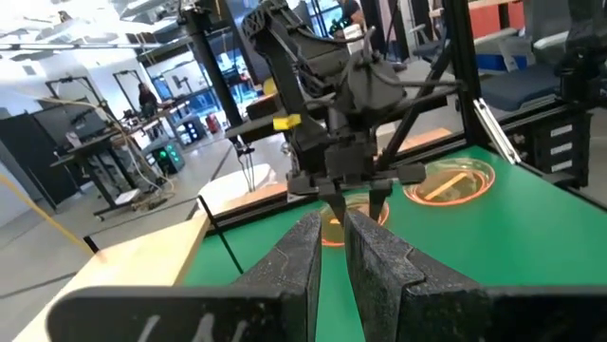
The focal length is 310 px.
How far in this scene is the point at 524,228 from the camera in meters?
0.42

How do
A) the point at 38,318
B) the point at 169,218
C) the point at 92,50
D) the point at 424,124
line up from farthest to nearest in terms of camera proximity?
the point at 92,50 → the point at 169,218 → the point at 424,124 → the point at 38,318

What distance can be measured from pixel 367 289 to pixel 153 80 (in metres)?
5.16

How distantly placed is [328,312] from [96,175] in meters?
3.96

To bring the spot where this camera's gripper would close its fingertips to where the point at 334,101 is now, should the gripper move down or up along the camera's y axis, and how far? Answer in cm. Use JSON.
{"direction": "up", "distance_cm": 11.4}

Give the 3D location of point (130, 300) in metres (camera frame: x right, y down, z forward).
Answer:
(-0.020, 0.014, 0.034)

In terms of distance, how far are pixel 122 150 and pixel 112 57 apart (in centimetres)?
157.9

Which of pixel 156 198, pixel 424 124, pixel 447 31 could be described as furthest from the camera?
pixel 156 198

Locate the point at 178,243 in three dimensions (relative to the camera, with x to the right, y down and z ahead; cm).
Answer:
(-17.1, 9.4, 41.1)

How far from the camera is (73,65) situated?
4.14 meters

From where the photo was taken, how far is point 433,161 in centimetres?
67.1

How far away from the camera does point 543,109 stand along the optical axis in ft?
2.22

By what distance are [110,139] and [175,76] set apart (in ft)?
4.70

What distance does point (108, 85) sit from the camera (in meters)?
4.28

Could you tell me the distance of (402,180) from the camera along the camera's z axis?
1.283 feet

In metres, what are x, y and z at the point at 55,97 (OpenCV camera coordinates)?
(-3.149, -0.960, 3.815)

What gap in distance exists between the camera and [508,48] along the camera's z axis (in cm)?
200.8

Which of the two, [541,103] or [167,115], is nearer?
[541,103]

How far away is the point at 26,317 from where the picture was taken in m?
2.12

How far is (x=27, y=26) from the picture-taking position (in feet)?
12.44

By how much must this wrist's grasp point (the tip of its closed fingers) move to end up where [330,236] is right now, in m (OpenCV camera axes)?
(0.034, 0.092, 0.440)

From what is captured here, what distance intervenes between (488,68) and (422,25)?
1.65 meters

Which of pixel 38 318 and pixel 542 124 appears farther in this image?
pixel 542 124

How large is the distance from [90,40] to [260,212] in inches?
193.98

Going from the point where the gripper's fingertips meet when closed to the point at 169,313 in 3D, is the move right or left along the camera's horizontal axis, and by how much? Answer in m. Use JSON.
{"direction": "left", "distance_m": 0.026}

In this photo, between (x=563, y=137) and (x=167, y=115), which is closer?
(x=563, y=137)

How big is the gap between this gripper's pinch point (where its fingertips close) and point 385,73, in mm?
298
